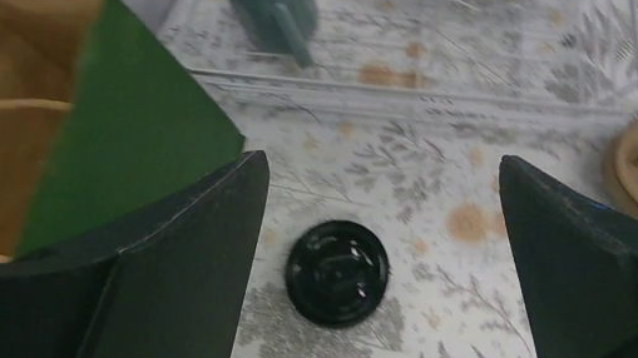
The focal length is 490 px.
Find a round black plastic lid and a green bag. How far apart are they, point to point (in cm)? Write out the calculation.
Round black plastic lid: at (336, 271), depth ~ 42.8 cm
Green bag: at (108, 128), depth ~ 27.1 cm
Gap in the image plane ~ 17.2 cm
Depth gap = 42.8 - 27.1 = 15.7 cm
Distance = sqrt(gap in the image plane**2 + depth gap**2) = sqrt(17.2**2 + 15.7**2) = 23.3 cm
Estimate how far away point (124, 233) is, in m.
0.085
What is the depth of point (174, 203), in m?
0.101
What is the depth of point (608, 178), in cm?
44.4
